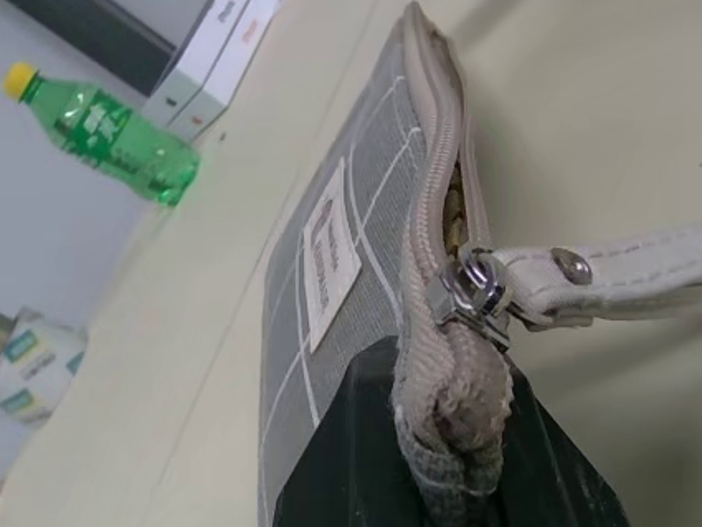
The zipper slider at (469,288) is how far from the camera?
76 millimetres.
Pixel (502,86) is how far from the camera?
208 millimetres.
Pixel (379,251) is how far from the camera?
136 millimetres.
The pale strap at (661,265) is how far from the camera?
94 millimetres.
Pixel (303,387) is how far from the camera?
150 millimetres.
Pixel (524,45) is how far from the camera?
212 millimetres.
